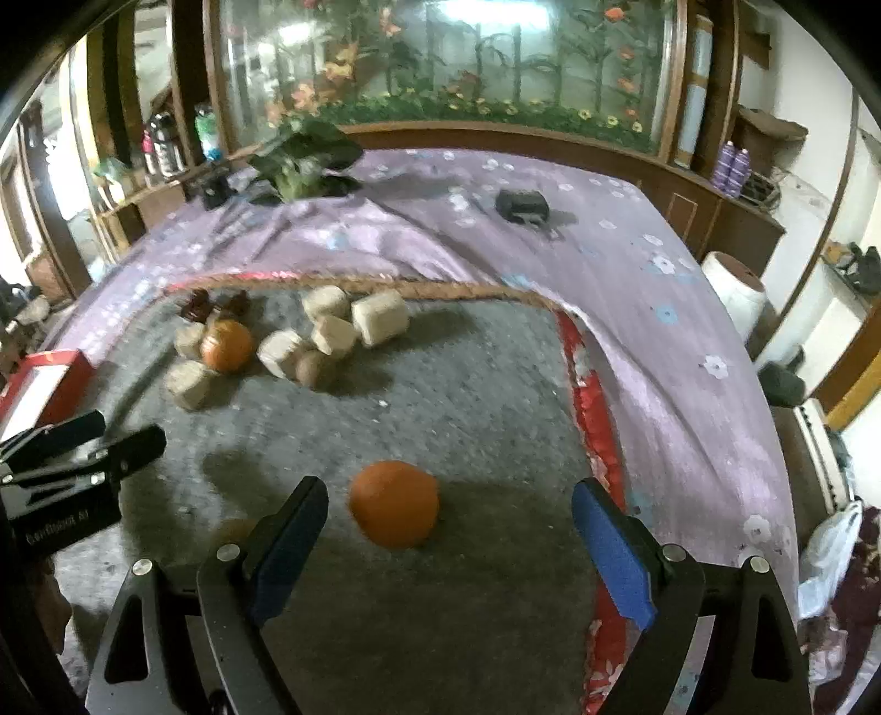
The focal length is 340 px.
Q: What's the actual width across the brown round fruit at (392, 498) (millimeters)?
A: About 34 mm.
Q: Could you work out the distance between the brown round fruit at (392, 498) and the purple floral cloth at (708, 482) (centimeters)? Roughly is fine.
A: About 17 cm.
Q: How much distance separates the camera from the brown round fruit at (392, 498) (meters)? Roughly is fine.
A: About 0.12 m.
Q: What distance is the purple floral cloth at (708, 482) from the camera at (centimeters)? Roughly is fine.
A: About 14 cm.
